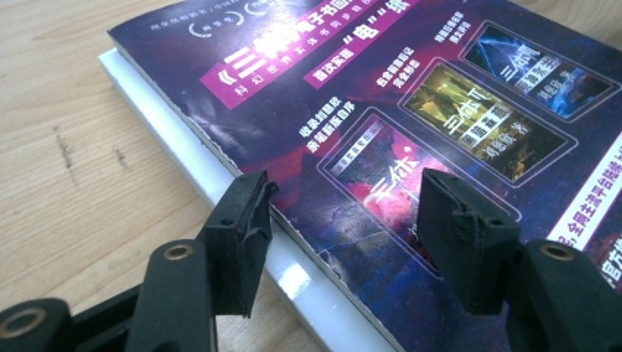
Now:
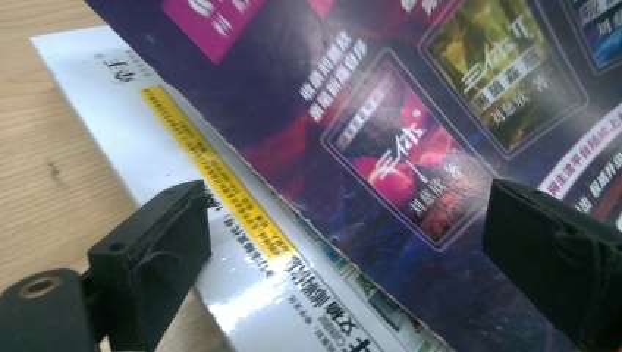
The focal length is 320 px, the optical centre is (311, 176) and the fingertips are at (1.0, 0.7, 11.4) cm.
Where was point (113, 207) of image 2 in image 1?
[171, 184]
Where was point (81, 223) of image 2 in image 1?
[147, 198]
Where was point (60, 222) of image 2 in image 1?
[130, 198]
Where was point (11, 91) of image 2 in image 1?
[79, 93]
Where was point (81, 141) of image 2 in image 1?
[138, 130]
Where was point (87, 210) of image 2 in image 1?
[150, 187]
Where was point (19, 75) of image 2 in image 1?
[84, 79]
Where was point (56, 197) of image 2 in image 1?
[124, 178]
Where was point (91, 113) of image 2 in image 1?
[149, 108]
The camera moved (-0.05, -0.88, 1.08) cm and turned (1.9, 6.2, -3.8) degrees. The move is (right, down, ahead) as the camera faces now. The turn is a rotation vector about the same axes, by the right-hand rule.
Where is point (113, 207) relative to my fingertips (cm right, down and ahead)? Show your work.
Match in image 1: (171, 184)
Lens distortion: small
Without the rotation = (171, 184) rotated by (-1.9, -6.2, 3.8) degrees = (127, 184)
Disparity in y = 184 - 207 = -23 px
Pixels from centre = 184 - 176 = 8 px
Depth = (focal length · move down - pixels from centre · move ahead) / disparity = (320 · (-0.88) - 8 · 1.08) / (-23) = (-281.6 - 8.64) / (-23) = -290.24 / (-23) = 12.6 cm
Right of the camera = (x - centre x) · depth / focal length = (113 - 311) · 12.6 / 320 = -7.8 cm
Down from the camera = (y - centre y) · depth / focal length = (207 - 176) · 12.6 / 320 = 1.2 cm
Offset = (right, down, depth) - fingertips = (-7.8, 1.2, 12.6) - (1.0, 0.7, 11.4) = (-8.8, 0.5, 1.2) cm
Would closing now pinch that exact spot? no
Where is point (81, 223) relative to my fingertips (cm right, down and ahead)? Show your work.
Match in image 1: (147, 198)
Lens distortion: small
Without the rotation = (147, 198) rotated by (-1.9, -6.2, 3.8) degrees = (98, 198)
Disparity in y = 198 - 223 = -25 px
Pixels from centre = 198 - 176 = 22 px
Depth = (focal length · move down - pixels from centre · move ahead) / disparity = (320 · (-0.88) - 22 · 1.08) / (-25) = (-281.6 - 23.76) / (-25) = -305.36 / (-25) = 12.2 cm
Right of the camera = (x - centre x) · depth / focal length = (81 - 311) · 12.2 / 320 = -8.8 cm
Down from the camera = (y - centre y) · depth / focal length = (223 - 176) · 12.2 / 320 = 1.8 cm
Offset = (right, down, depth) - fingertips = (-8.8, 1.8, 12.2) - (1.0, 0.7, 11.4) = (-9.8, 1.1, 0.8) cm
Would closing now pinch that exact spot? no
